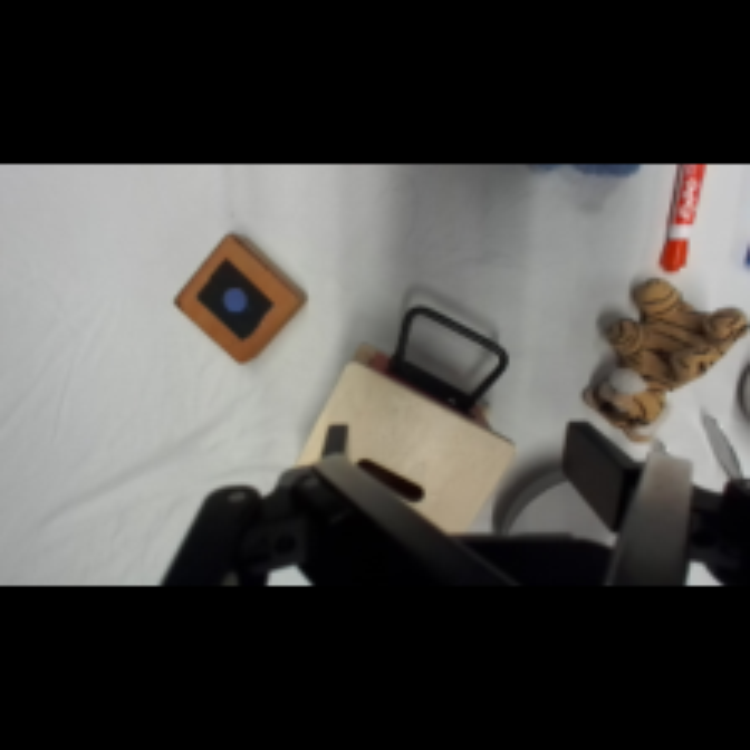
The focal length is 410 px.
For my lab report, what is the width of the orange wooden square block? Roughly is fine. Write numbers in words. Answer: nine centimetres
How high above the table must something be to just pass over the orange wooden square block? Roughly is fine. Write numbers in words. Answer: four centimetres
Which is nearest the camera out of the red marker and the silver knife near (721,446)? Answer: the red marker
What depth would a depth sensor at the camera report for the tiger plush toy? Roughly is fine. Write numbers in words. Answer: thirty-seven centimetres
